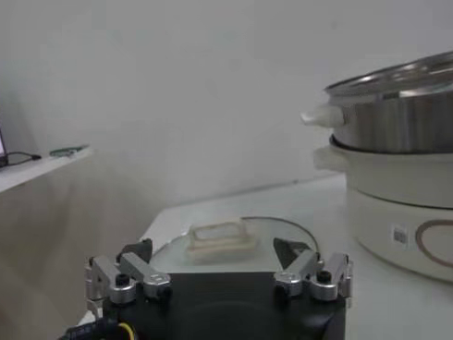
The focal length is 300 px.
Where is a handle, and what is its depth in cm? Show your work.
Location: (325, 117)
Opposite edges: (300, 116), (343, 116)
Span in pixels = 343 - 300 = 43 px
Real span ≈ 5.2 cm
Depth = focal length × real span / span in pixels = 300 × 5.2 / 43 = 36.3 cm
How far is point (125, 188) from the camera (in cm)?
81.8
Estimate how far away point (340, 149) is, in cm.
37.8
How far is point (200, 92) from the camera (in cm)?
71.4
